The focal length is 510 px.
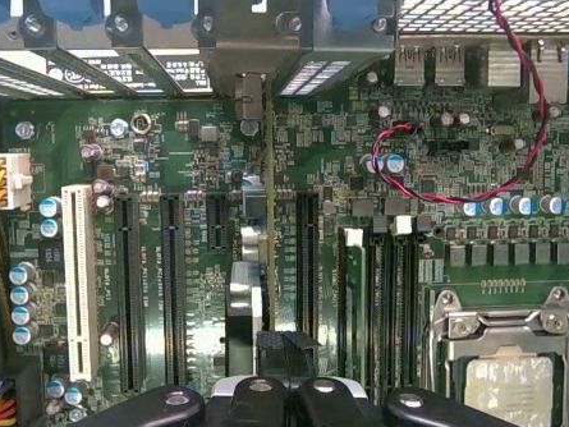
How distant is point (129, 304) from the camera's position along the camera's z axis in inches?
9.03

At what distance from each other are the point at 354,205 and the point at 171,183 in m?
0.08

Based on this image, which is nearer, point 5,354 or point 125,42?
point 125,42

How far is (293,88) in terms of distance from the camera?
19.6 cm

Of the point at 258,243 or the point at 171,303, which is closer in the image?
the point at 258,243

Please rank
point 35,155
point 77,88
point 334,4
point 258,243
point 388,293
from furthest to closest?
point 388,293 > point 35,155 > point 77,88 > point 258,243 > point 334,4

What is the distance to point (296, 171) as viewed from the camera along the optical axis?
9.14 inches

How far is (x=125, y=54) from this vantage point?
0.13 m

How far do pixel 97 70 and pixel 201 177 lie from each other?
0.262 ft

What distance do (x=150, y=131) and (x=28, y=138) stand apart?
0.177 ft

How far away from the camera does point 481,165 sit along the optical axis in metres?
0.24

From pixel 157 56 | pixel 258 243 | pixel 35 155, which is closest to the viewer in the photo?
pixel 157 56

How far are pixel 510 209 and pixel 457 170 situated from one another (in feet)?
0.10

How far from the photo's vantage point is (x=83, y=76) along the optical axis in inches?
6.35

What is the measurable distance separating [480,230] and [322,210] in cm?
7.5

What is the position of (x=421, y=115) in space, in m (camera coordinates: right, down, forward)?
(0.062, -0.045, 0.231)

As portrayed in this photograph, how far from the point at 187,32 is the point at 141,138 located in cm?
11.4

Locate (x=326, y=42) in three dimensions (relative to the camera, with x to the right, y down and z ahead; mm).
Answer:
(10, -41, 119)

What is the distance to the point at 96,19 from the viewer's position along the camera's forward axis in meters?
0.11

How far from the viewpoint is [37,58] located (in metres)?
0.13

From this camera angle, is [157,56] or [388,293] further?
[388,293]

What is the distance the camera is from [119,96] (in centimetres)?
21.8

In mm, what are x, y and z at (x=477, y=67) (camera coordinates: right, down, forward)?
(83, -63, 217)
